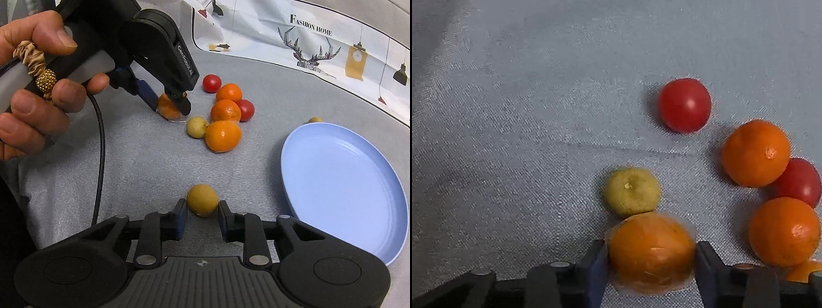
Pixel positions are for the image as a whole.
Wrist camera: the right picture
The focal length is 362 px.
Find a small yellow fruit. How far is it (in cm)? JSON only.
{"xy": [631, 192], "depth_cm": 17.5}
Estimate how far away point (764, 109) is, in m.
0.242
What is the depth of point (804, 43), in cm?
28.1
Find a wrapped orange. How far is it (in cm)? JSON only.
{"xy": [652, 250], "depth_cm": 13.9}
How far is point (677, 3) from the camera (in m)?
0.269
